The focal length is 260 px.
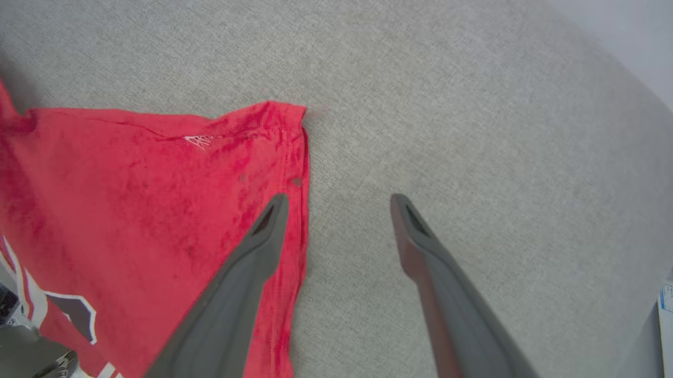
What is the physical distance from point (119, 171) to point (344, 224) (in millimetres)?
170

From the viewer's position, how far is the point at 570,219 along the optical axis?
0.704ft

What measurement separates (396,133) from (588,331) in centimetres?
25.1

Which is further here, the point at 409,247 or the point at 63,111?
the point at 63,111

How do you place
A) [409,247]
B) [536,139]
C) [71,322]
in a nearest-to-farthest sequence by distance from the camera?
1. [409,247]
2. [71,322]
3. [536,139]

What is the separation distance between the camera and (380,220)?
0.649ft

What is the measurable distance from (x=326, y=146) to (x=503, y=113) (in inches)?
5.99

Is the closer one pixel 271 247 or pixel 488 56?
pixel 271 247

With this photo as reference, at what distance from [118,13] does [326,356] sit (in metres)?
0.311

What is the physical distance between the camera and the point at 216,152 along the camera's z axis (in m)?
0.188

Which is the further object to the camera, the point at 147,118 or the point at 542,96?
the point at 542,96

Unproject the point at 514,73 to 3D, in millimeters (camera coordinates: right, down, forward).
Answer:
(155, -97, 217)

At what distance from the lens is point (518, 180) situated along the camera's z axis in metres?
0.210

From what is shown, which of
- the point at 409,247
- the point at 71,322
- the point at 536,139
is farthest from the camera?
the point at 536,139

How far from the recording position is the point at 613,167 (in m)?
0.224

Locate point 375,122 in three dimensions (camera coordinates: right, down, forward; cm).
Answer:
(3.2, -5.0, 19.9)

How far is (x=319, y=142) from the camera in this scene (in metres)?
0.195

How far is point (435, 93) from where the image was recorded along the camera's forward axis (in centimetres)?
20.6

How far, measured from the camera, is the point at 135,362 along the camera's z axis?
176mm

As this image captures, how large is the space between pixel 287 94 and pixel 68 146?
0.165 meters

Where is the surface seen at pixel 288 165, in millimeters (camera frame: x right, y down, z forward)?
(-34, -15, 189)

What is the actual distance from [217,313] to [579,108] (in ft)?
1.032

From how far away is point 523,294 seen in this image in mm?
208
